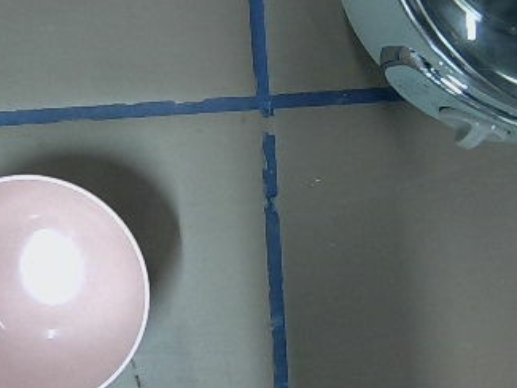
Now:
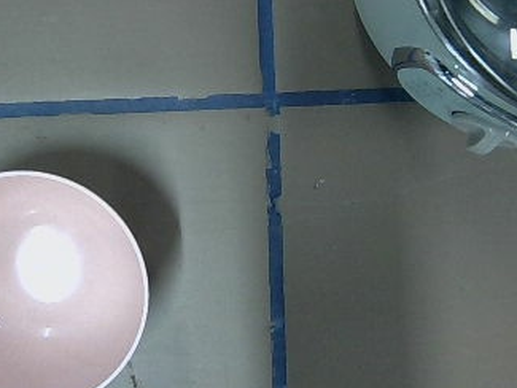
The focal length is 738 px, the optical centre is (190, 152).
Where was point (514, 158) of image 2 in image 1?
[505, 152]
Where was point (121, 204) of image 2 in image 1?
[122, 206]
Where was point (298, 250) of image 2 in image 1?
[295, 248]
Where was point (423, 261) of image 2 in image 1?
[419, 257]
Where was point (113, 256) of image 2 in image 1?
[114, 258]
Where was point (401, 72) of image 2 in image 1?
[389, 70]
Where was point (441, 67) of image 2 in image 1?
[426, 64]
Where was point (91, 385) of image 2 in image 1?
[95, 384]
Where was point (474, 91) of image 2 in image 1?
[461, 88]
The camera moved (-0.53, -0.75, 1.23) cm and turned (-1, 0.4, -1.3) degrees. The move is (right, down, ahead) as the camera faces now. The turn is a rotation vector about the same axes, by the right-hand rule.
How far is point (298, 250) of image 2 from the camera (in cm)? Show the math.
Same point in image 1: (295, 248)
Lens distortion: small
With the camera's turn undone = (295, 248) rotated by (1, -0.4, 1.3) degrees = (287, 237)
Shift in y = 237 - 250 = -13 px
Pixels from centre = 237 - 152 = 85 px
Depth = (focal length * move down - pixels from centre * move ahead) / shift = (738 * (-0.75) - 85 * 1.23) / (-13) = (-553.5 - 104.55) / (-13) = -658.05 / (-13) = 50.6 cm
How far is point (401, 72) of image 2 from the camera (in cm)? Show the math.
Same point in image 1: (389, 70)
Lens distortion: small
With the camera's turn undone = (389, 70) rotated by (1, -0.4, 1.3) degrees = (386, 62)
Shift in x = 386 - 401 = -15 px
Pixels from centre = 386 - 190 = 196 px
Depth = (focal length * move right - pixels from centre * move ahead) / shift = (738 * (-0.53) - 196 * 1.23) / (-15) = (-391.14 - 241.08) / (-15) = -632.22 / (-15) = 42.1 cm
